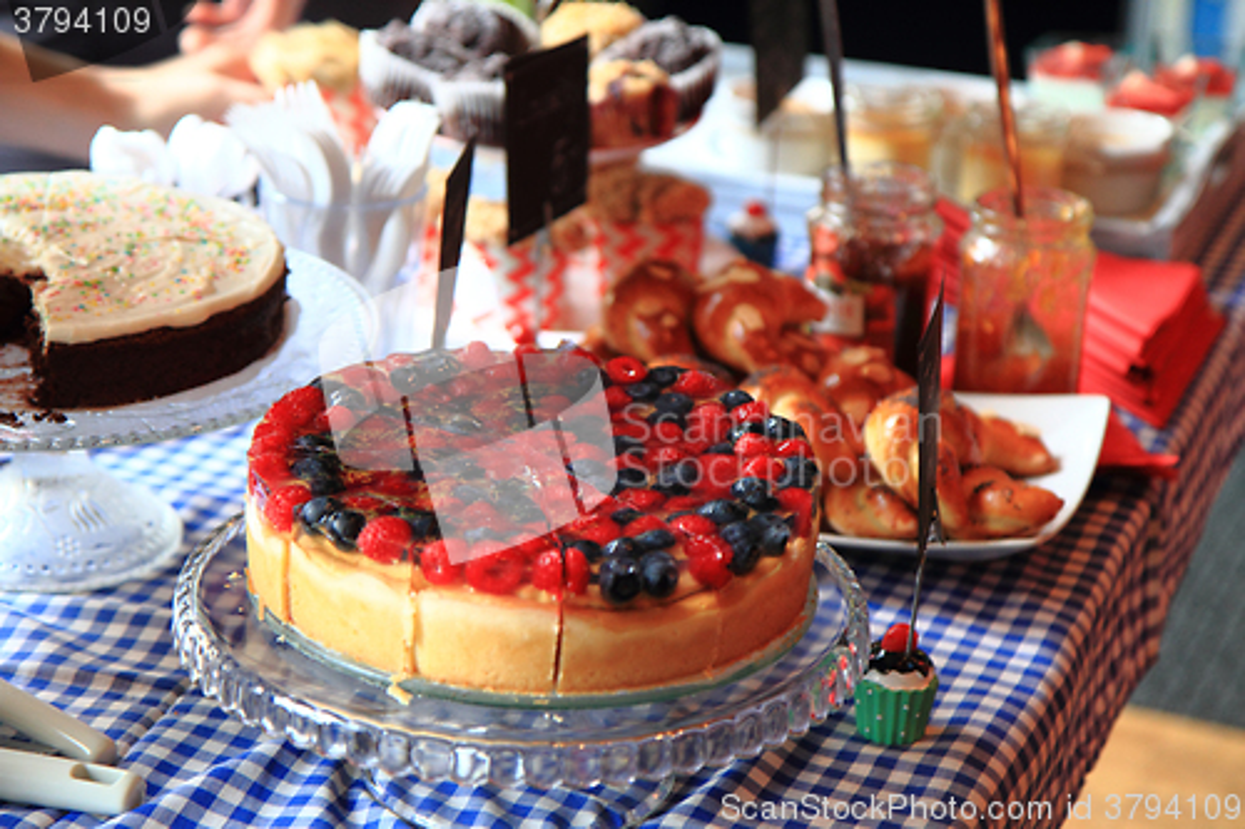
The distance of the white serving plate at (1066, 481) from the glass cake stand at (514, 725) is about 39.6 cm.
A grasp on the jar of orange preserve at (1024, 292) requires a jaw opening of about 7.6 cm.
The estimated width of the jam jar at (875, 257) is 7.5 cm.
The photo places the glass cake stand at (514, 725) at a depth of 79.8 cm.
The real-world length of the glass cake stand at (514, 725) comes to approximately 27.7 cm.
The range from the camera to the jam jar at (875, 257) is 113.5 cm.
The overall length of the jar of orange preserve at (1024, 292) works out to 12.5 cm.
